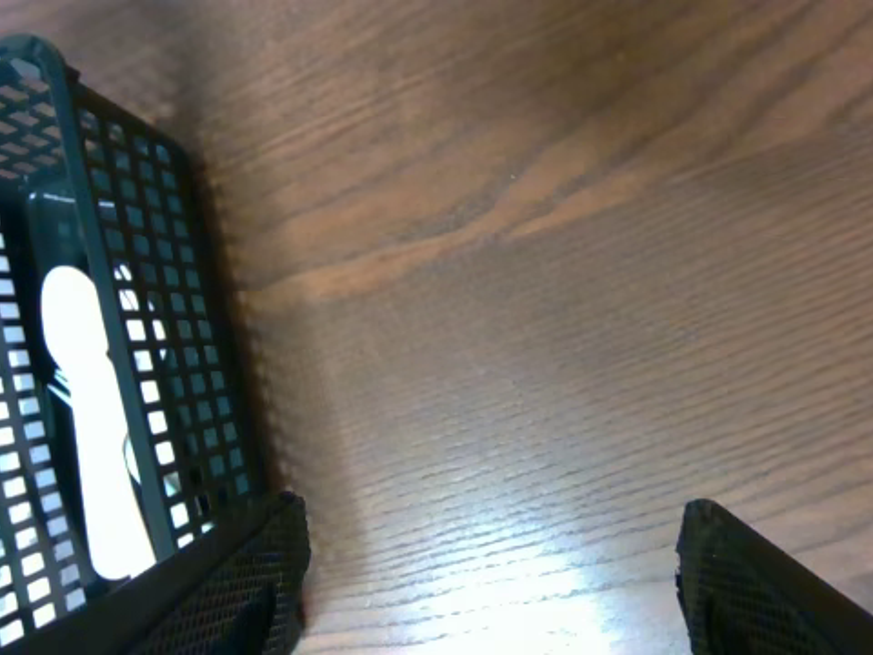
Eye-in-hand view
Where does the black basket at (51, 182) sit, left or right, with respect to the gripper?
left
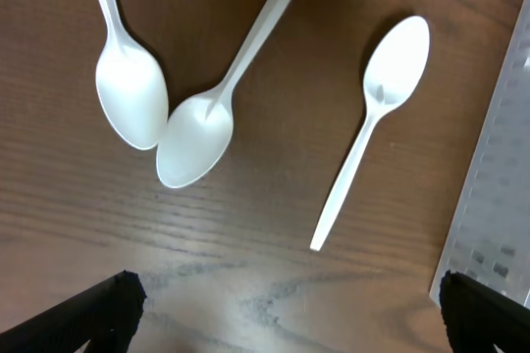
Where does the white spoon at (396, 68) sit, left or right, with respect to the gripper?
right
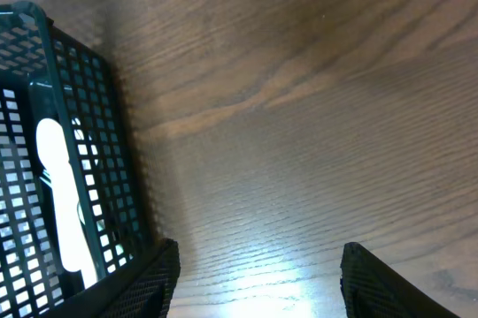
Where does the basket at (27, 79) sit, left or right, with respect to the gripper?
left
